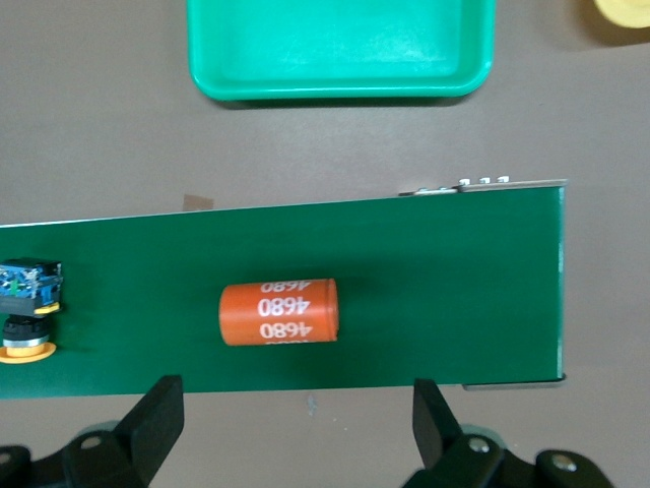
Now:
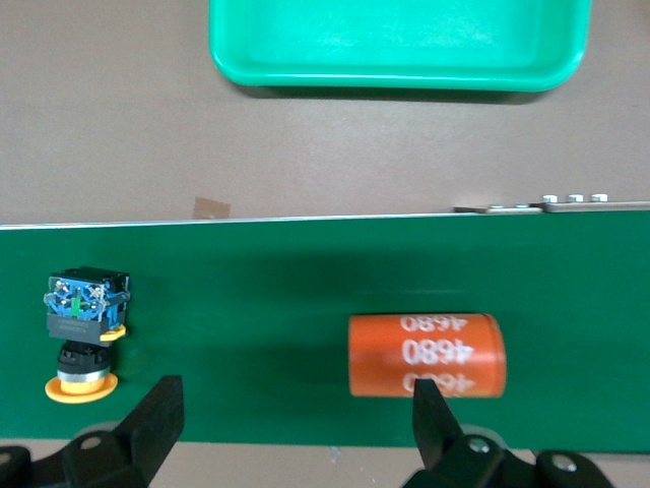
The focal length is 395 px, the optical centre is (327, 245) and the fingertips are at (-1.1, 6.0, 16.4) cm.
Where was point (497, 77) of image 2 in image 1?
[424, 86]
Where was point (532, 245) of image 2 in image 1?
[449, 219]
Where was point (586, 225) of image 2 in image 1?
[490, 201]
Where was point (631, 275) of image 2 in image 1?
[527, 239]
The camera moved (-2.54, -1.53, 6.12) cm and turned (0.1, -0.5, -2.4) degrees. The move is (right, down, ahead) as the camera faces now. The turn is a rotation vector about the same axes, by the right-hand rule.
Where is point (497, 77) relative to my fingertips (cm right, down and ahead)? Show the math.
In image 1: (424, 86)
Lens distortion: small
Corrected for the turn = (424, 86) rotated by (-0.1, 0.5, 2.4) degrees = (434, 91)
Shift in x = 434 - 497 = -63 px
Pixels from centre = 434 - 327 = 107 px
Depth = (focal length * move right - pixels from centre * move ahead) / shift = (395 * (-2.54) - 107 * 6.12) / (-63) = (-1003.3 - 654.84) / (-63) = -1658.14 / (-63) = 26.3 cm
Right of the camera = (x - centre x) * depth / focal length = (497 - 327) * 26.3 / 395 = 11.3 cm
Down from the camera = (y - centre y) * depth / focal length = (77 - 245) * 26.3 / 395 = -11.2 cm
From the fingertips = (right, down, depth) - fingertips = (11.3, -11.2, 26.3) - (-1.1, 6.0, 16.4) = (12.4, -17.2, 9.9) cm
Would the fingertips close on that exact spot? no
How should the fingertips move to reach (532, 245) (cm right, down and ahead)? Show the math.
In image 1: (449, 219)
Lens distortion: small
Corrected for the turn = (449, 219) rotated by (-0.1, 0.5, 2.4) degrees = (454, 225)
Shift in x = 454 - 532 = -78 px
Pixels from centre = 454 - 327 = 127 px
Depth = (focal length * move right - pixels from centre * move ahead) / shift = (395 * (-2.54) - 127 * 6.12) / (-78) = (-1003.3 - 777.24) / (-78) = -1780.54 / (-78) = 22.8 cm
Right of the camera ≈ 12.0 cm
Down from the camera ≈ 0.0 cm
From the fingertips = (right, down, depth) - fingertips = (12.0, 0.0, 22.8) - (-1.1, 6.0, 16.4) = (13.1, -6.0, 6.4) cm
Would the fingertips close on that exact spot? no
